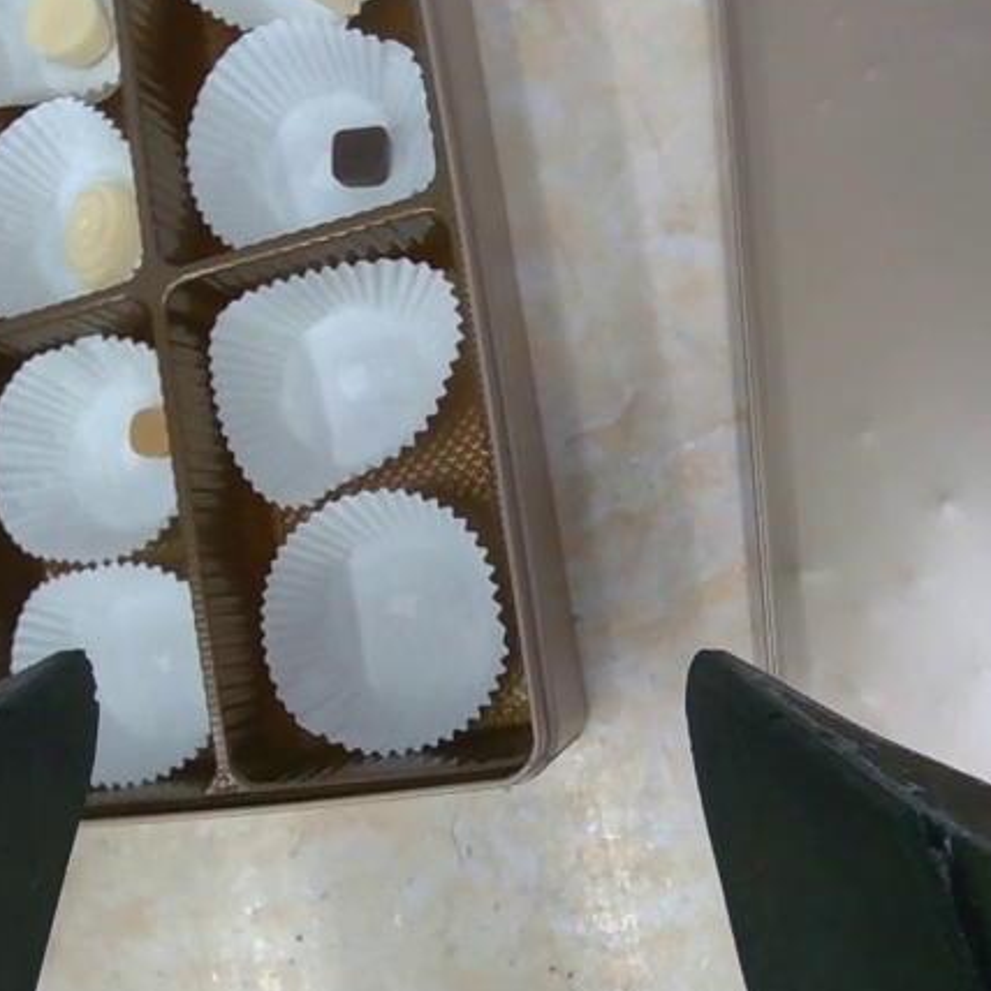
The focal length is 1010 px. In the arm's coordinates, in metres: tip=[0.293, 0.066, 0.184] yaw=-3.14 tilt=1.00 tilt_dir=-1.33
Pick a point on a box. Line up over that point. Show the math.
Box: pixel (554, 665)
Going straight down, the gripper lands at: (566, 646)
Gap right in the image ≈ -0.003 m
Gap up in the image ≈ -0.005 m
Image right, in the arm's axes = (cos(yaw), sin(yaw)) = (cos(-3.14), sin(-3.14)) = (-1.000, -0.002)
Image up, in the arm's axes = (-sin(yaw), cos(yaw)) = (0.002, -1.000)
Move = gap right * image right + gap up * image up = -0.003 * (-1.000, -0.002) + (-0.005) * (0.002, -1.000) = (0.003, 0.005) m
Target = tip + move = (0.293, 0.066) + (0.003, 0.005) = (0.296, 0.071) m
Distance to move = sqrt(0.003^2 + 0.005^2) = 0.006 m
Already lined up (within 0.02 m)? 0.006 < 0.02, so yes
